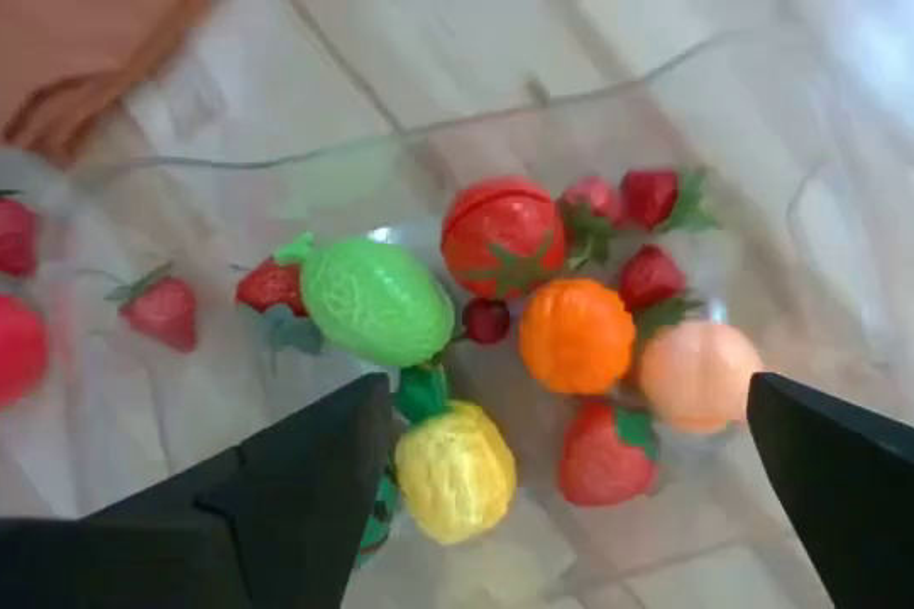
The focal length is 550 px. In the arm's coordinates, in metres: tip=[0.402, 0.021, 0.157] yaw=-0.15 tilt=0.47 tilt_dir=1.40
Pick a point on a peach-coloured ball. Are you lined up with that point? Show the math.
Peach-coloured ball: pixel (698, 373)
Spot straight below the gripper: (557, 380)
Gap right in the image ≈ 0.058 m
Gap up in the image ≈ 0.003 m
Image right, in the arm's axes = (cos(yaw), sin(yaw)) = (cos(-0.15), sin(-0.15)) = (0.989, -0.149)
Image up, in the arm's axes = (-sin(yaw), cos(yaw)) = (0.149, 0.989)
Move = gap right * image right + gap up * image up = 0.058 * (0.989, -0.149) + 0.003 * (0.149, 0.989) = (0.058, -0.006) m
Goal = tip + move = (0.402, 0.021) + (0.058, -0.006) = (0.460, 0.015) m
Distance to move = sqrt(0.058^2 + (-0.006)^2) = 0.058 m
Lined up (within 0.02 m)? 0.058 >= 0.02, so no
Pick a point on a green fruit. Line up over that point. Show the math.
Green fruit: pixel (376, 300)
Spot straight below the gripper: (557, 380)
Gap right in the image ≈ -0.077 m
Gap up in the image ≈ 0.034 m
Image right, in the arm's axes = (cos(yaw), sin(yaw)) = (cos(-0.15), sin(-0.15)) = (0.989, -0.149)
Image up, in the arm's axes = (-sin(yaw), cos(yaw)) = (0.149, 0.989)
Move = gap right * image right + gap up * image up = -0.077 * (0.989, -0.149) + 0.034 * (0.149, 0.989) = (-0.071, 0.045) m
Goal = tip + move = (0.402, 0.021) + (-0.071, 0.045) = (0.331, 0.066) m
Distance to move = sqrt((-0.071)^2 + 0.045^2) = 0.084 m
Lined up before the move (within 0.02 m)? 0.084 >= 0.02, so no
